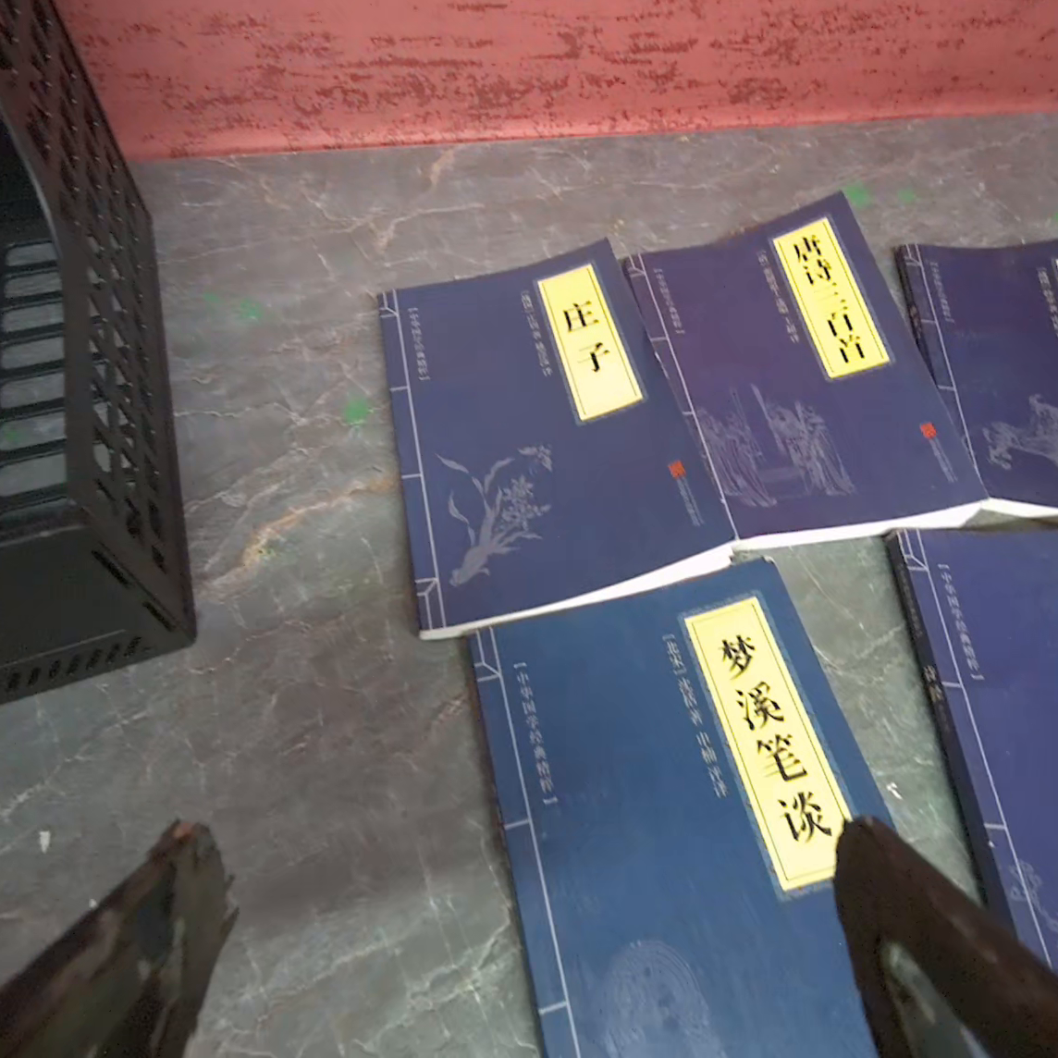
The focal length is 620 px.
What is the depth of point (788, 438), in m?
0.310
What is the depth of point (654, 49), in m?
0.438
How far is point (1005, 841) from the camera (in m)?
0.226
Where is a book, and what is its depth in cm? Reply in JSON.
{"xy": [681, 774], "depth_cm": 22.6}
